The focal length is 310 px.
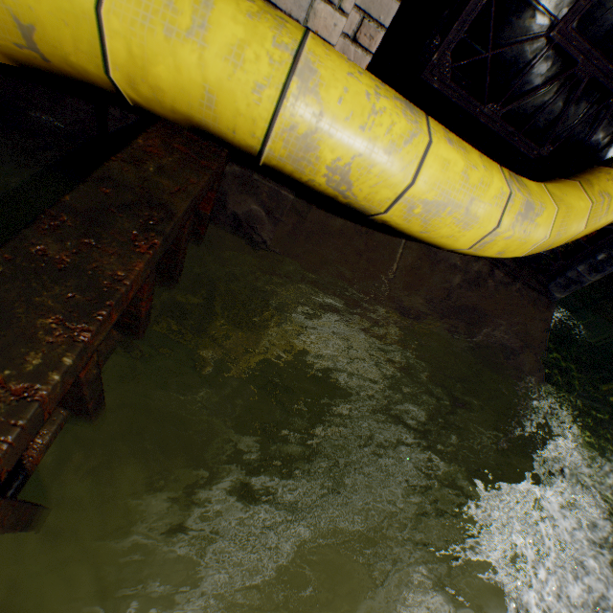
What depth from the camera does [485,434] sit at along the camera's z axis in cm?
184

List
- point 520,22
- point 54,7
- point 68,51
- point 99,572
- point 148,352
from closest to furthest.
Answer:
point 54,7 < point 68,51 < point 99,572 < point 148,352 < point 520,22

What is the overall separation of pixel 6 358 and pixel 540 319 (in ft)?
9.94

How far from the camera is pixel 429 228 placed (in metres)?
1.27

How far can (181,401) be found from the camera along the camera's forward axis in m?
1.32

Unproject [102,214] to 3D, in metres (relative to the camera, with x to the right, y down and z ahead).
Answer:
(-0.51, -0.23, 0.77)

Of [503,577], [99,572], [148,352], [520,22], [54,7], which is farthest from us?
[503,577]

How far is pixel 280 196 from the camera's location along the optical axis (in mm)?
1469

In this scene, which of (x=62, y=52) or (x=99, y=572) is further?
(x=99, y=572)

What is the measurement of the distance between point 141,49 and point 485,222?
4.36 ft

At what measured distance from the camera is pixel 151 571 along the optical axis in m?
1.01

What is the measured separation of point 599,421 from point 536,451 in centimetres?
1562

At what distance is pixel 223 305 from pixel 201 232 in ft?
1.22

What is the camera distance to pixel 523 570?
6.79m

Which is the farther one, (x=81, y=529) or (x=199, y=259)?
(x=199, y=259)

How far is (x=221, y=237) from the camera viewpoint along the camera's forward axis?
65.5 inches

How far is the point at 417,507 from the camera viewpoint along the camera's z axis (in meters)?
1.66

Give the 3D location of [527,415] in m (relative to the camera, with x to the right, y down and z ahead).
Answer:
(1.51, 0.74, 2.10)

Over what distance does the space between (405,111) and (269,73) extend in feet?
1.57

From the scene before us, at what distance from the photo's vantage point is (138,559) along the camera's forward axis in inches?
39.6

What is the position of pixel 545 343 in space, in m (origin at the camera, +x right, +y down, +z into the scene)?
(1.88, 0.29, 2.42)

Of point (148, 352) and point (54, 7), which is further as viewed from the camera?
point (148, 352)

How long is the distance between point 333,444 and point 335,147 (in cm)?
131
